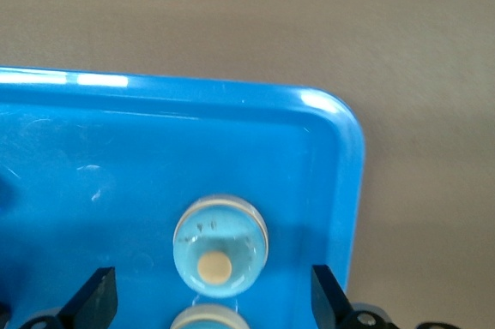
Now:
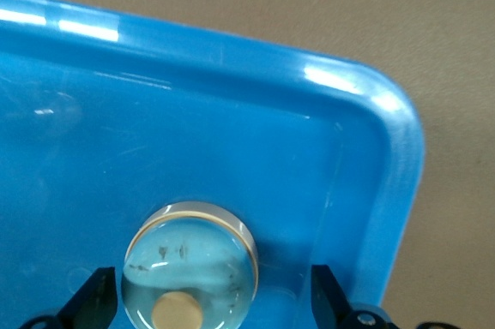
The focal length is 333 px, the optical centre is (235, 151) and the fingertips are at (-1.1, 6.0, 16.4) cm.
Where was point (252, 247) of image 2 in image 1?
[262, 222]
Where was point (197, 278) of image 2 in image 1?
[225, 242]
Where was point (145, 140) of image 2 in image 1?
[176, 155]
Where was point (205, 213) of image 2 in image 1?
[225, 201]
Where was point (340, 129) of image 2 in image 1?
[308, 133]
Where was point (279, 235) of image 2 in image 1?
[280, 213]
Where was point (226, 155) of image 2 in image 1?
[235, 159]
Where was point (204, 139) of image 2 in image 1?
[218, 150]
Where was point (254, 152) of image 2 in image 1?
[254, 155]
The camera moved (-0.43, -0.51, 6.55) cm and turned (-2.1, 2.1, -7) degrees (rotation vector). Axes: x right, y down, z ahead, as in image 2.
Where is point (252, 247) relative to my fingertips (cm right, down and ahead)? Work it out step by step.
Match in image 1: (262, 222)
Lens distortion: small
Corrected for the turn = (262, 222) rotated by (2.1, -2.1, 7) degrees = (242, 211)
Disparity in y = 211 - 247 = -36 px
Pixels from centre = 211 - 151 = 60 px
Depth = (focal length * move down - pixels from centre * move ahead) / disparity = (333 * (-0.51) - 60 * 6.55) / (-36) = (-169.83 - 393) / (-36) = -562.83 / (-36) = 15.6 cm
Right of the camera = (x - centre x) * depth / focal length = (252 - 235) * 15.6 / 333 = 0.8 cm
Down from the camera = (y - centre y) * depth / focal length = (247 - 151) * 15.6 / 333 = 4.5 cm
From the fingertips = (right, down, depth) - fingertips = (0.8, 4.5, 15.6) - (-1.1, 6.0, 16.4) = (1.9, -1.5, -0.8) cm
Is that point where the fingertips would close? maybe
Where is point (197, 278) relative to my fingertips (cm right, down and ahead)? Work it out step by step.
Match in image 1: (225, 242)
Lens distortion: small
Corrected for the turn = (225, 242) rotated by (2.1, -2.1, 7) degrees = (203, 227)
Disparity in y = 227 - 278 = -51 px
Pixels from centre = 227 - 151 = 76 px
Depth = (focal length * move down - pixels from centre * move ahead) / disparity = (333 * (-0.51) - 76 * 6.55) / (-51) = (-169.83 - 497.8) / (-51) = -667.63 / (-51) = 13.1 cm
Right of the camera = (x - centre x) * depth / focal length = (197 - 235) * 13.1 / 333 = -1.5 cm
Down from the camera = (y - centre y) * depth / focal length = (278 - 151) * 13.1 / 333 = 5.0 cm
From the fingertips = (right, down, depth) - fingertips = (-1.5, 5.0, 13.1) - (-1.1, 6.0, 16.4) = (-0.4, -1.0, -3.3) cm
Is that point where the fingertips would close? maybe
